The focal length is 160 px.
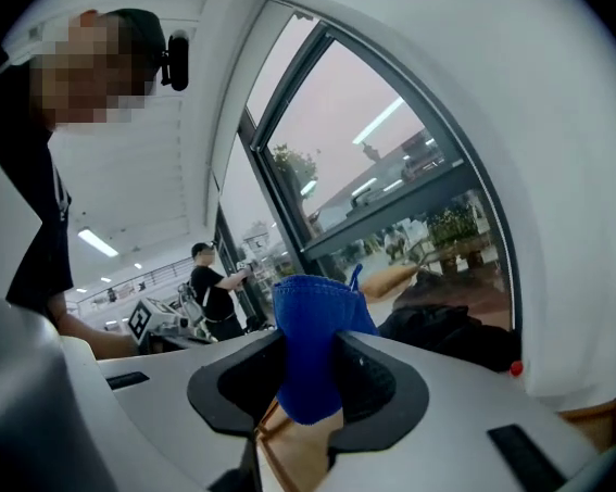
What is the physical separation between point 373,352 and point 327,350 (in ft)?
0.115

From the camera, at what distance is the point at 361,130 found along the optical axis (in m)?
0.532

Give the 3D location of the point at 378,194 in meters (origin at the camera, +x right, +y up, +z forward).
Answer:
(0.263, 0.192, 0.571)

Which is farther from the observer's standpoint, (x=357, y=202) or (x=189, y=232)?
(x=189, y=232)

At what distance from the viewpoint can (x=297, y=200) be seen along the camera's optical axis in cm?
92.3

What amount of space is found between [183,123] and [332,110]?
5.576 ft

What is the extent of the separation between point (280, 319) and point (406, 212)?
53.3cm

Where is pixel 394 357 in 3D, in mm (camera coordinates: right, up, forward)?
(41, -52, 62)

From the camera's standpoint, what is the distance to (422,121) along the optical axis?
0.347m

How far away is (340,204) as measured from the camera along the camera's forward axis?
716 millimetres

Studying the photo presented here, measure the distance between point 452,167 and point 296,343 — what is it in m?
0.534

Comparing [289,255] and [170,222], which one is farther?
[170,222]

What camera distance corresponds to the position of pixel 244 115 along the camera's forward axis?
3.108 feet

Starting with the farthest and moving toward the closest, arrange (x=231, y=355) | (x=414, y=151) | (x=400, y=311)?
(x=400, y=311) > (x=414, y=151) > (x=231, y=355)

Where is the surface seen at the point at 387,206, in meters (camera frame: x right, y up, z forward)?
(0.270, 0.135, 0.520)

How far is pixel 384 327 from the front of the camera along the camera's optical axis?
22.38 inches

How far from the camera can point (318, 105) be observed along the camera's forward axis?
61.1cm

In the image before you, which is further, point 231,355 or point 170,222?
point 170,222

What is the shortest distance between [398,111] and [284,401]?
71.7 centimetres

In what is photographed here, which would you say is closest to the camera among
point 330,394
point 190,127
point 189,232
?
point 330,394

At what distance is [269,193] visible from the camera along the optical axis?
972mm

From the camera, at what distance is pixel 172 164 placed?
5.517 feet

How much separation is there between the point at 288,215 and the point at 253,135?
59.8cm
